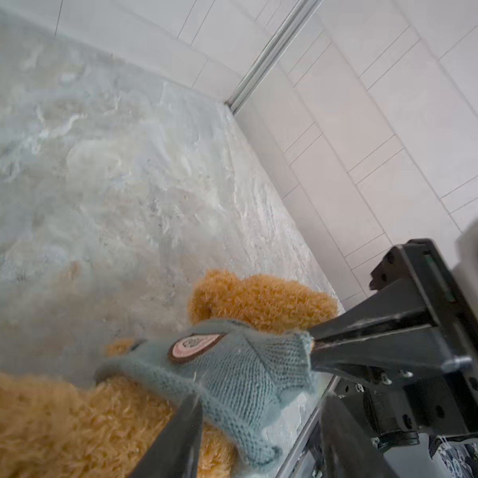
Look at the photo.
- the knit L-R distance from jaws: Left by 0.6 cm
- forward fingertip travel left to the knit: 3.8 cm
